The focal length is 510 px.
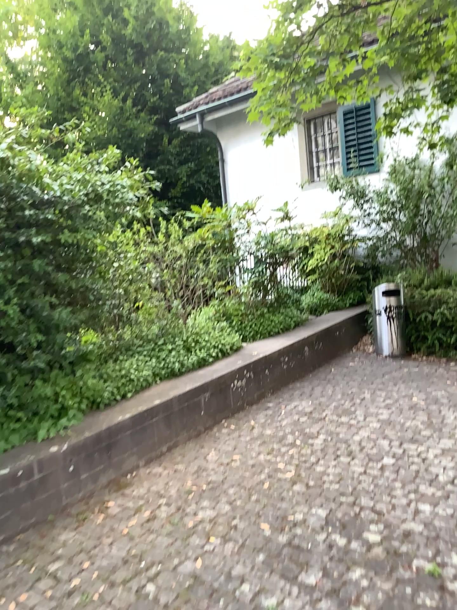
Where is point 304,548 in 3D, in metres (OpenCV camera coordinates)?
(0.36, 1.18, 2.44)

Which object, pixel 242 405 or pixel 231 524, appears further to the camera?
pixel 242 405

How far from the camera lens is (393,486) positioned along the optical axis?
3012 mm

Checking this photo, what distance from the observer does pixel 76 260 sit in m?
3.38

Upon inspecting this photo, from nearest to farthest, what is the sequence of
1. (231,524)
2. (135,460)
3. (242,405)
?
(231,524), (135,460), (242,405)

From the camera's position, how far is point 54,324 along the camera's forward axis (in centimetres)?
325

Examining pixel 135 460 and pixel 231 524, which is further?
pixel 135 460

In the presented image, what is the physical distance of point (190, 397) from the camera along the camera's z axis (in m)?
4.08

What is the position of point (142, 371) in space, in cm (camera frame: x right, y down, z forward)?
(-71, 56, 416)

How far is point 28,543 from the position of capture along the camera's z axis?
2.64 meters

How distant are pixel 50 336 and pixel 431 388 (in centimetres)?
347

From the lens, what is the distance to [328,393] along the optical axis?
4867 millimetres

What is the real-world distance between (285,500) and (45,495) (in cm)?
138

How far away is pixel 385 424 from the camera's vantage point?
401 cm

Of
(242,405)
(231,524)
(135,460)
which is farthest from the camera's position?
(242,405)

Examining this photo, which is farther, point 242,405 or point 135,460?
point 242,405

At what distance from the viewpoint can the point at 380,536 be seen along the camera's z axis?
2504 mm

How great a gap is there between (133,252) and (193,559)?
2.46 m

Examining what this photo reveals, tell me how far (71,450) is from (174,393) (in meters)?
1.05

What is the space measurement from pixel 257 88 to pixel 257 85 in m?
0.03

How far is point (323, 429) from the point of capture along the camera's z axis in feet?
13.1

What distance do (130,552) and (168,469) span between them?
3.13ft

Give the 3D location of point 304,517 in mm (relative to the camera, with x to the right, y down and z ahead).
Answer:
(405, 1151, 2734)
